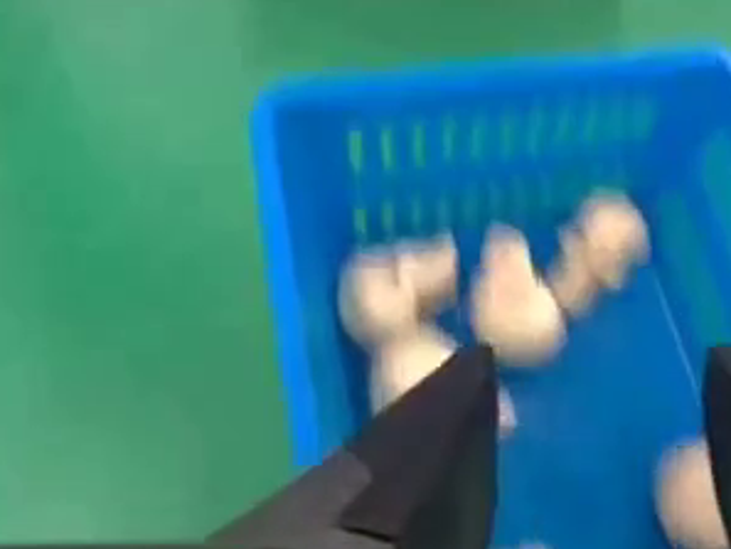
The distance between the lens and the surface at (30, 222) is 21 cm.
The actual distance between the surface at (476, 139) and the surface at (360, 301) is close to 5 cm.
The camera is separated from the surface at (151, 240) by 21 cm.
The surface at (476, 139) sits 20 cm from the camera.
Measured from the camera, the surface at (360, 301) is 20 cm away.
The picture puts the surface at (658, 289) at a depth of 22 cm.
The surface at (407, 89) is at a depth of 18 cm.
